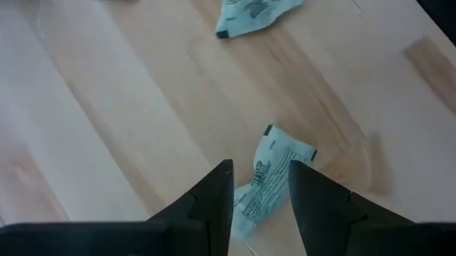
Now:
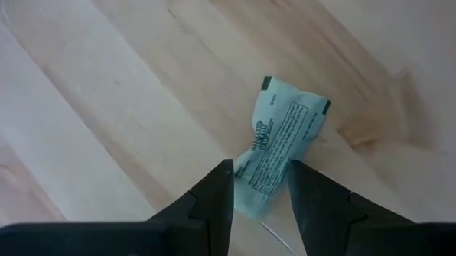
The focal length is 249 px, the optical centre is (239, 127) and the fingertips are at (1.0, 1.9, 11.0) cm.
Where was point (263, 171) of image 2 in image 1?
[256, 203]
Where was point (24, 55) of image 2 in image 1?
[51, 69]
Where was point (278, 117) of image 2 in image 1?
[275, 160]
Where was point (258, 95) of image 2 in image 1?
[261, 139]
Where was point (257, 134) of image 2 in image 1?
[256, 172]
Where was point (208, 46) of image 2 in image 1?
[219, 88]
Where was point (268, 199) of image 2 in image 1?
[256, 226]
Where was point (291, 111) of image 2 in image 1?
[287, 156]
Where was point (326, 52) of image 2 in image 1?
[317, 110]
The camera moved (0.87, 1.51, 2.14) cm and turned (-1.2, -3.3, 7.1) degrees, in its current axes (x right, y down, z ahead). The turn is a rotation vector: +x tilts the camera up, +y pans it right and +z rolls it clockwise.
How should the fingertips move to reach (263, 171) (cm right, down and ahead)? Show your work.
Match in image 1: (256, 203)
Lens distortion: small
Without the rotation = (256, 203) rotated by (1.2, 3.3, -7.1) degrees = (279, 194)
Parallax in y = 194 − 171 = 23 px
Pixels from centre = 194 − 127 = 67 px
Depth = (focal length × move down − pixels from centre × move ahead) / parallax = (249 × 1.51 − 67 × 2.14) / 23 = (375.99 − 143.38) / 23 = 232.61 / 23 = 10.1 cm
Right of the camera = (x − centre x) × depth / focal length = (263 − 239) × 10.1 / 249 = 1.0 cm
Down from the camera = (y − centre y) × depth / focal length = (171 − 127) × 10.1 / 249 = 1.8 cm
From the fingertips = (right, down, depth) − fingertips = (1.0, 1.8, 10.1) − (1.0, 1.9, 11.0) = (0.0, -0.1, -0.9) cm
Between the fingers? yes
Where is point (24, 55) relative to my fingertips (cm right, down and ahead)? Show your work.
Match in image 1: (51, 69)
Lens distortion: small
Without the rotation = (51, 69) rotated by (1.2, 3.3, -7.1) degrees = (66, 88)
Parallax in x = 66 − 24 = 42 px
Pixels from centre = 66 − 239 = -173 px
Depth = (focal length × move right − pixels from centre × move ahead) / parallax = (249 × 0.87 − (-173) × 2.14) / 42 = (216.63 − (-370.22)) / 42 = 586.85 / 42 = 14.0 cm
Right of the camera ≈ -12.3 cm
Down from the camera ≈ -4.1 cm
From the fingertips = (right, down, depth) − fingertips = (-12.3, -4.1, 14.0) − (1.0, 1.9, 11.0) = (-13.3, -6.0, 3.0) cm
Between the fingers? no
